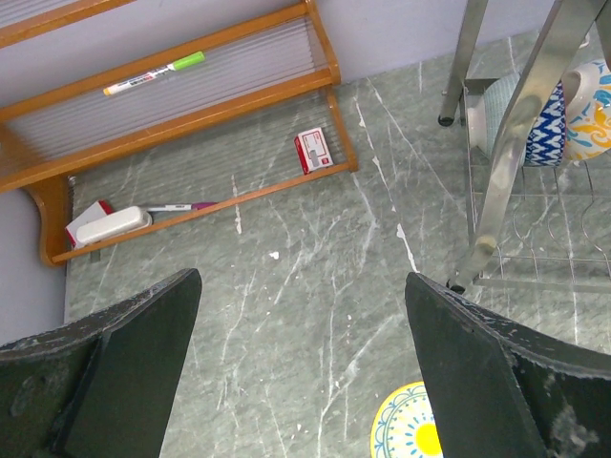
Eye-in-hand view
<question>fingertips—the marker located at <196, 57> distance?</question>
<answer>44.3cm.</answer>
<question>Is 100cm more than the distance from the fingertips to the small red-white box located at <312, 150>? (Y/N)</question>
<answer>Y.</answer>
